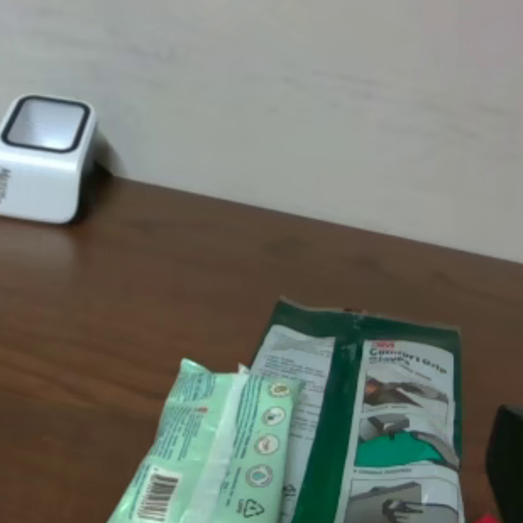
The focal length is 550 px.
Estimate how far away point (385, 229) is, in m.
0.61
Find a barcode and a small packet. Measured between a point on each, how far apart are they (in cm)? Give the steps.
Barcode: at (161, 484), depth ≈ 26.4 cm
Small packet: at (195, 518), depth ≈ 24.6 cm
Offset in the image plane ≈ 1.8 cm
Depth offset = 26.4 - 24.6 = 1.8 cm
Straight-line distance = sqrt(offset in the image plane^2 + depth offset^2) = sqrt(1.8^2 + 1.8^2) = 2.5 cm
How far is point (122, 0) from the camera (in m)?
0.54
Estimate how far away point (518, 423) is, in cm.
8.7
